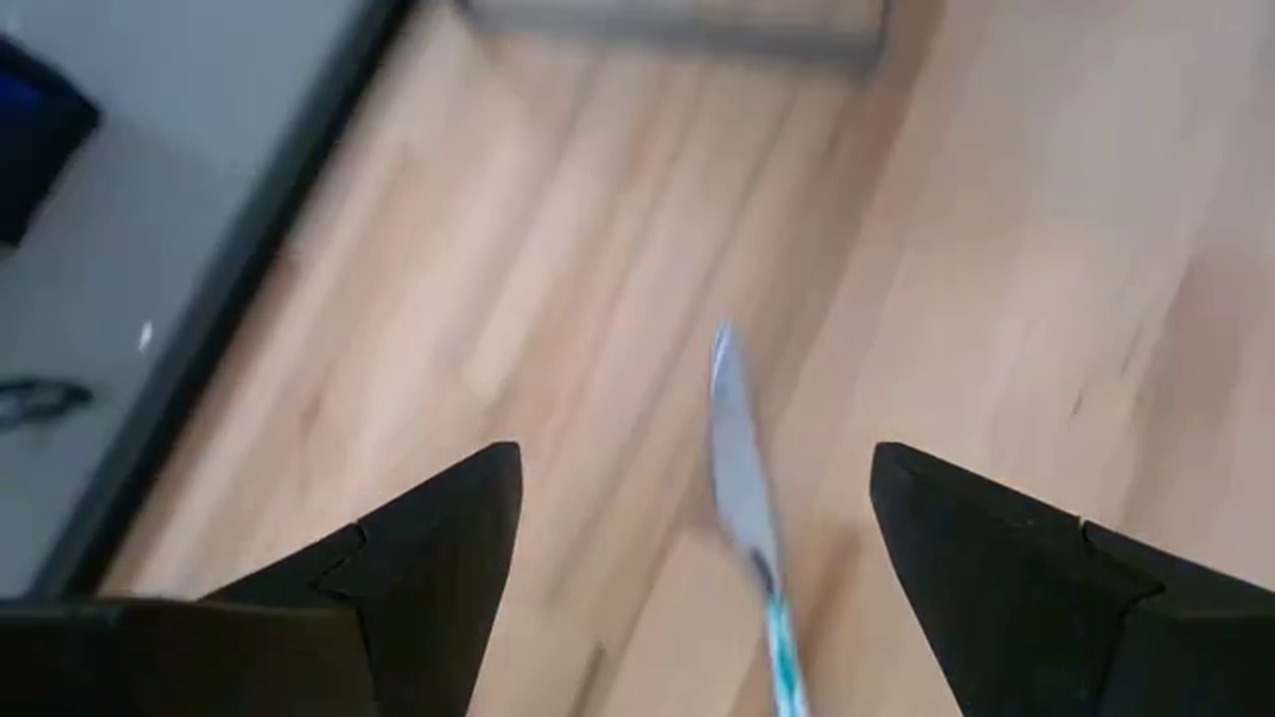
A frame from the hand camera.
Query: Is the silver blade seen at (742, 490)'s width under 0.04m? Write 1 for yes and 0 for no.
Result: 1
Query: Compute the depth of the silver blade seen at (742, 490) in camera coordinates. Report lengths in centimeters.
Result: 24.5cm
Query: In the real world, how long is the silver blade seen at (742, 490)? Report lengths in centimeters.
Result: 8.5cm
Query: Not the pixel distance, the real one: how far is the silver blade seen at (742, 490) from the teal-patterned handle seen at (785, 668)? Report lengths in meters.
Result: 0.063m
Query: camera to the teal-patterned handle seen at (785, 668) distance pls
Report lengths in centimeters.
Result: 22.1cm
